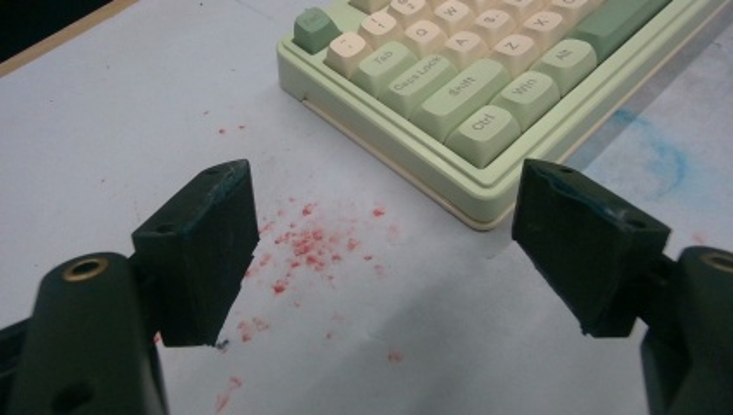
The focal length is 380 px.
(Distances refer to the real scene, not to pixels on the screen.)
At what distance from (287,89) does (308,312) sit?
0.130 metres

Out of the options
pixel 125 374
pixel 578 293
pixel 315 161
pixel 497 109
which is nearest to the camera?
pixel 125 374

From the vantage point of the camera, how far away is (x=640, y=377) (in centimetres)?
10.7

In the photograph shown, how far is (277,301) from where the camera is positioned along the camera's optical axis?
0.144 meters

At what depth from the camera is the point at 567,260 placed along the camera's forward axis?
0.086 m

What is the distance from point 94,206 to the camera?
7.73 inches

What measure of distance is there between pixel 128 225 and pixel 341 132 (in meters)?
0.115

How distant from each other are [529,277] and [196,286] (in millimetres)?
107

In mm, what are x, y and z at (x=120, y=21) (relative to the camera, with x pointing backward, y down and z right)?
(-320, -160, -212)

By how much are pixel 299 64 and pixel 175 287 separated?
13.8 cm

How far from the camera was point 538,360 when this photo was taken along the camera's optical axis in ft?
0.378

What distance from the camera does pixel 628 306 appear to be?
0.076 m

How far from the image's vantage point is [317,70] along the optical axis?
0.578 feet

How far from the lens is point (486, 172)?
0.429 ft

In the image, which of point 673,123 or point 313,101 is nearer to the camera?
point 673,123

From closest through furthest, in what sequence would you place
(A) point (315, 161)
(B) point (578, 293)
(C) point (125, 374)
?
(C) point (125, 374)
(B) point (578, 293)
(A) point (315, 161)

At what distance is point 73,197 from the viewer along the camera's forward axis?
8.03 inches

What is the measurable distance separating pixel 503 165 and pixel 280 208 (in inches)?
3.79

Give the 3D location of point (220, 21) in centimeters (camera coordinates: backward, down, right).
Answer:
(-28.2, -14.1, -11.0)

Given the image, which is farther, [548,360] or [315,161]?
[315,161]

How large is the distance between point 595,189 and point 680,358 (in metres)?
0.037

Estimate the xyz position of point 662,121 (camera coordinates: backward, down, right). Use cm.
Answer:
(-15.2, -3.5, 12.2)

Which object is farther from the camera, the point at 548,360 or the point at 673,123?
the point at 673,123
